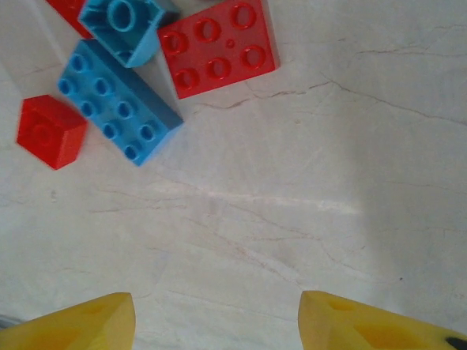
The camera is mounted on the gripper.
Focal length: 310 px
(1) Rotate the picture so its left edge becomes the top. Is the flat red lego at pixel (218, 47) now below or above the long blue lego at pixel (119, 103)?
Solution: below
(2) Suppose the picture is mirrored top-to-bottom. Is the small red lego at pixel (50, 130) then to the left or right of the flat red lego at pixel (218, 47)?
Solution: left
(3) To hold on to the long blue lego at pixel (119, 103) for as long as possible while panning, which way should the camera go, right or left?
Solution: left
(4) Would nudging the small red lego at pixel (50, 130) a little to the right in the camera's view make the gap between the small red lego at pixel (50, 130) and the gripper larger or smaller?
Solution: smaller
